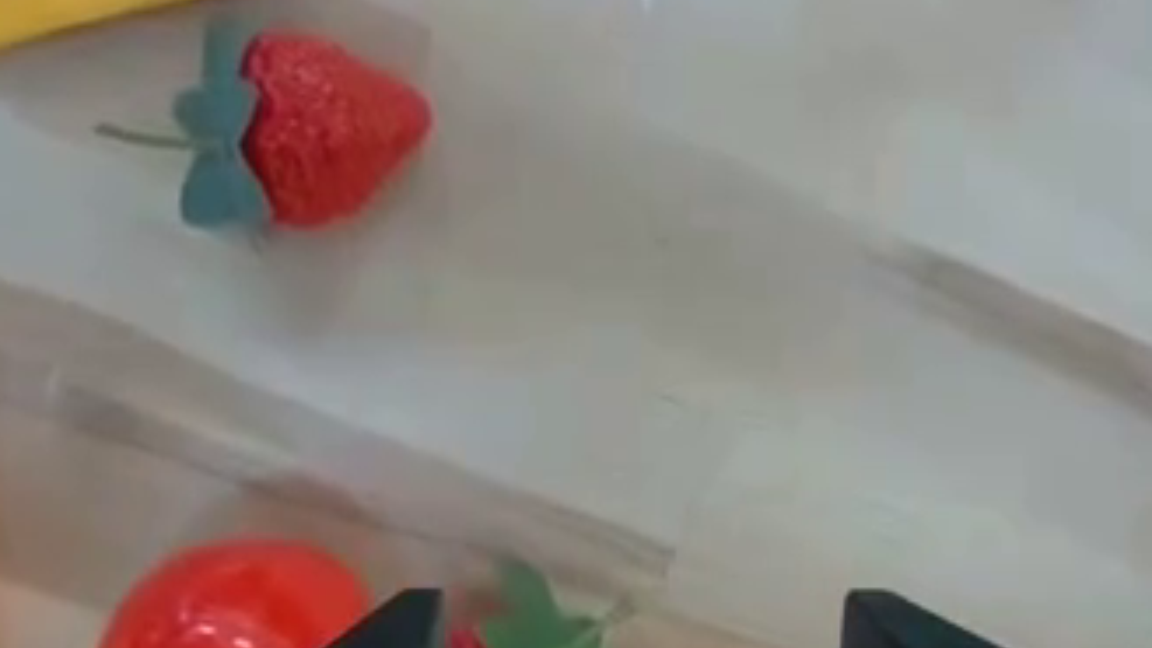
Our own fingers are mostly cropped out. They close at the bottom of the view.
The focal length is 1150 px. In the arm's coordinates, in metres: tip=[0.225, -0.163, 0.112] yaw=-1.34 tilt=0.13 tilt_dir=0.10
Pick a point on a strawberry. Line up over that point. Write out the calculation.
Strawberry: pixel (302, 120)
Spot straight below the gripper: (607, 395)
Gap right in the image ~ -0.051 m
Gap up in the image ~ 0.051 m
Image right, in the arm's axes = (cos(yaw), sin(yaw)) = (cos(-1.34), sin(-1.34)) = (0.229, -0.973)
Image up, in the arm's axes = (-sin(yaw), cos(yaw)) = (0.973, 0.229)
Move = gap right * image right + gap up * image up = -0.051 * (0.229, -0.973) + 0.051 * (0.973, 0.229) = (0.038, 0.061) m
Goal = tip + move = (0.225, -0.163) + (0.038, 0.061) = (0.263, -0.102) m
Length of the move = sqrt(0.038**2 + 0.061**2) = 0.072 m
Lined up before the move (within 0.02 m)? 0.072 >= 0.02, so no
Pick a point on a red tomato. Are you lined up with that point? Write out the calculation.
Red tomato: pixel (239, 607)
Spot straight below the gripper: (607, 395)
Gap right in the image ~ -0.065 m
Gap up in the image ~ -0.031 m
Image right, in the arm's axes = (cos(yaw), sin(yaw)) = (cos(-1.34), sin(-1.34)) = (0.229, -0.973)
Image up, in the arm's axes = (-sin(yaw), cos(yaw)) = (0.973, 0.229)
Move = gap right * image right + gap up * image up = -0.065 * (0.229, -0.973) + (-0.031) * (0.973, 0.229) = (-0.045, 0.056) m
Goal = tip + move = (0.225, -0.163) + (-0.045, 0.056) = (0.180, -0.107) m
Length of the move = sqrt((-0.045)**2 + 0.056**2) = 0.072 m
Lined up (within 0.02 m)? 0.072 >= 0.02, so no
